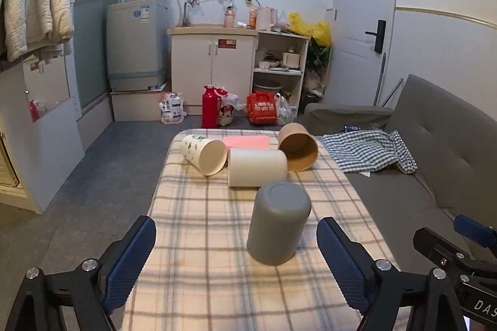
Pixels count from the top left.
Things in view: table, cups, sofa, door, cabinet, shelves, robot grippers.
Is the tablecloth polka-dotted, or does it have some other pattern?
Plaid
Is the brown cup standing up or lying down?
The brown cup is lying on its side.
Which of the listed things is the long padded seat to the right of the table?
Sofa
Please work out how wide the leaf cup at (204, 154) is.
6.5 centimeters
